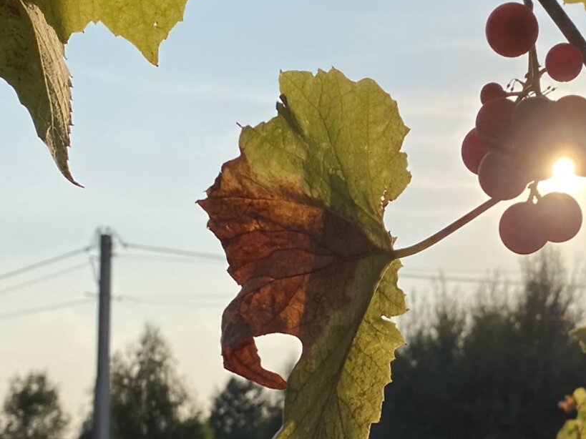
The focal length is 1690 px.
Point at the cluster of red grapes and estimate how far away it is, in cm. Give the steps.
Pixel: (532, 138)
Opposite edges: (521, 3), (539, 248)
Size in the image = √((539 − 521)² + (248 − 3)²) = 246 px
Physical size ≈ 6.9 cm
Distance from the camera = focal length × physical size ÷ size in the image = 1690 × 6.9 ÷ 246 = 47.4 cm
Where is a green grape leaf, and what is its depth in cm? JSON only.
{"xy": [310, 290], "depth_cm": 48.6}
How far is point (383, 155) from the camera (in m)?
0.484
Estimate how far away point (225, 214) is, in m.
0.479
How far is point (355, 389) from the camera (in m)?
0.492
